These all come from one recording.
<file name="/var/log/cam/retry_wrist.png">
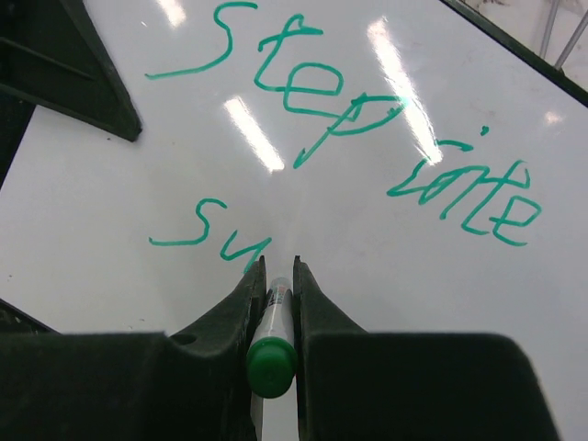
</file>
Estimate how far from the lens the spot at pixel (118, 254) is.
0.218 m.

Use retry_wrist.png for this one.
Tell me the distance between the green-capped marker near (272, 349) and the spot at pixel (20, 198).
0.215 m.

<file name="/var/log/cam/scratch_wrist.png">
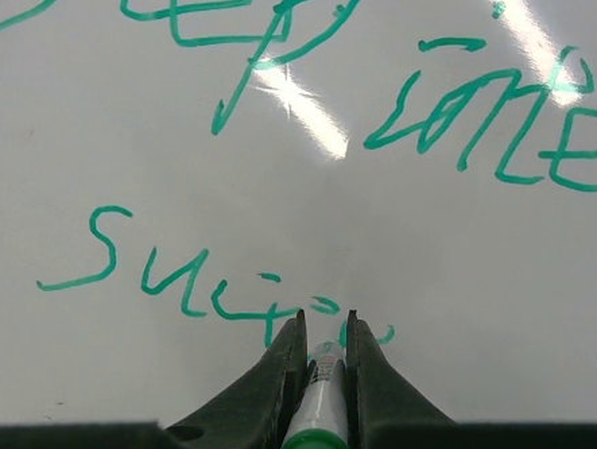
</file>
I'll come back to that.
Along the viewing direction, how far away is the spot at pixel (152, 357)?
0.217 m.

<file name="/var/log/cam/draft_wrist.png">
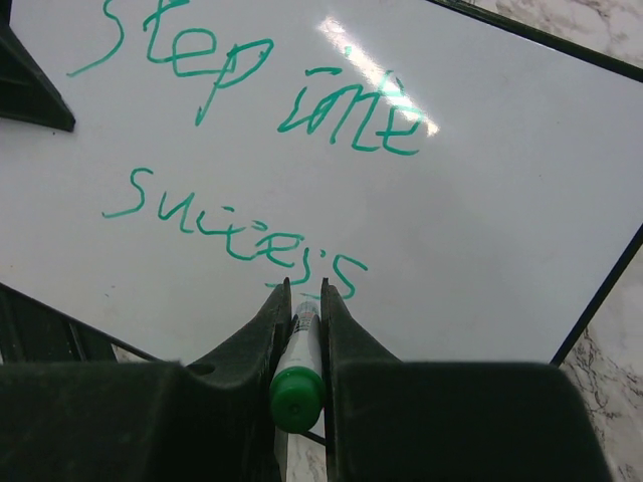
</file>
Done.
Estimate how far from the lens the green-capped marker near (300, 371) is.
0.082 m.

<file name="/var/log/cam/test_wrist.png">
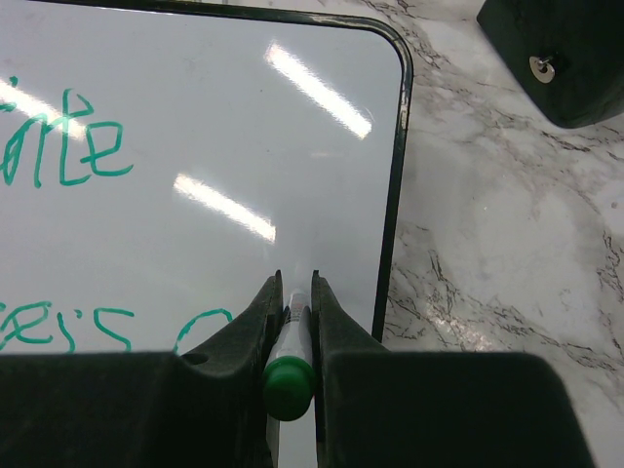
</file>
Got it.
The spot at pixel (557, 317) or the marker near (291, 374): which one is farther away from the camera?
The spot at pixel (557, 317).

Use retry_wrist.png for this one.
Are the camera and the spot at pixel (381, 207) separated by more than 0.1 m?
Yes.

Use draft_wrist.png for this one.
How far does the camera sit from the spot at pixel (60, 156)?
0.276 m.

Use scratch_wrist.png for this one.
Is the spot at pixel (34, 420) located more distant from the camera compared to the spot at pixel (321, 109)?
Yes.

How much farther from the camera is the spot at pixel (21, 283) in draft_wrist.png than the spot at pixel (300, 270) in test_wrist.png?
0.099 m.

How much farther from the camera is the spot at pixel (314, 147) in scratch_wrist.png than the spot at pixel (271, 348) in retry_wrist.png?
0.114 m.

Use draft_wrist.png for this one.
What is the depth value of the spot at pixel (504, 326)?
0.272 m.

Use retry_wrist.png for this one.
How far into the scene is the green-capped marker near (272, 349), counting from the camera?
0.078 m.

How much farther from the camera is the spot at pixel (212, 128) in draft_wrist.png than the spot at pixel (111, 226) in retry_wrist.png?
0.047 m.

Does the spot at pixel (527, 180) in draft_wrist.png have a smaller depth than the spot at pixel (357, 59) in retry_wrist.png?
No.

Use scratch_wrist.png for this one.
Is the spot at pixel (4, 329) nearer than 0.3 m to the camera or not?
Yes.

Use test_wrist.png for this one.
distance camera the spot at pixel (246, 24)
0.182 m.

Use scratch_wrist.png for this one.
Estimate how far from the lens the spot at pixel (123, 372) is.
0.219 m.

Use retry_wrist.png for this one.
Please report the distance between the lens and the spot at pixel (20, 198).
0.214 m.

